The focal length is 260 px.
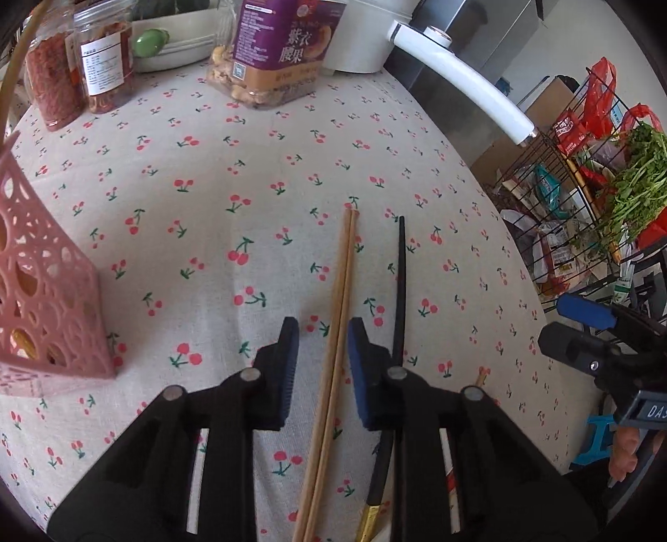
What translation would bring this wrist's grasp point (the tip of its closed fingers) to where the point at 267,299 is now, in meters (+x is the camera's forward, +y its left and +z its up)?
(0.004, 0.029, 0.015)

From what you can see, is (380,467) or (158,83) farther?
(158,83)

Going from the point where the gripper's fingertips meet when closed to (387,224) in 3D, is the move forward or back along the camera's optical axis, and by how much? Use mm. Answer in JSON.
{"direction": "forward", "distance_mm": 53}

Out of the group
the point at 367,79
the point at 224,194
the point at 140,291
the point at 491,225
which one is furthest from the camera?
the point at 367,79

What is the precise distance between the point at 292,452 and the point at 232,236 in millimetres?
124

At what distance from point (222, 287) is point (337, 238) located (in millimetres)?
78

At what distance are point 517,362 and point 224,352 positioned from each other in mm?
231

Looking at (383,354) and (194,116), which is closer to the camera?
(383,354)

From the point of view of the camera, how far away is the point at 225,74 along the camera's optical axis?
0.18 metres

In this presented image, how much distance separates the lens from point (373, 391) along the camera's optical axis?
0.233 ft

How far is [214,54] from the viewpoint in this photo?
0.565 feet

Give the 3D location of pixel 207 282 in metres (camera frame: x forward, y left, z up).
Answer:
(0.128, 0.061, -0.011)

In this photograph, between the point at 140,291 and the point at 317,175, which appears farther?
the point at 317,175

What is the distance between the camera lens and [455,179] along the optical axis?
0.804 ft

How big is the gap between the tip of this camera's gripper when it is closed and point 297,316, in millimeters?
15

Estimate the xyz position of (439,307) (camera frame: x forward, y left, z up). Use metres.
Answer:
(0.165, -0.082, -0.032)

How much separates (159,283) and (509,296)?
0.902 ft

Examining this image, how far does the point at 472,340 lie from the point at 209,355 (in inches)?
6.92

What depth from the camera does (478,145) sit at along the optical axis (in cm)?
106.1

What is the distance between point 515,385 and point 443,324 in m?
0.10

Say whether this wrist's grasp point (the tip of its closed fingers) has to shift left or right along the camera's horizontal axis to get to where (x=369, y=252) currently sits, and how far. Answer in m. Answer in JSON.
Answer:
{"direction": "right", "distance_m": 0.031}

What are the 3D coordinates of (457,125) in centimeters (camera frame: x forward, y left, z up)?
(92.3, -61.4, 61.5)

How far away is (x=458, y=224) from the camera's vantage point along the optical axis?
21.1 cm

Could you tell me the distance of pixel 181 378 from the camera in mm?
103

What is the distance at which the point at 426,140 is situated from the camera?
0.859 feet

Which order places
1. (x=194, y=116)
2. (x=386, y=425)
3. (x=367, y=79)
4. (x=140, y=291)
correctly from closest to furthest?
(x=386, y=425) → (x=140, y=291) → (x=194, y=116) → (x=367, y=79)

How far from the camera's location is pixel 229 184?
6.21 inches
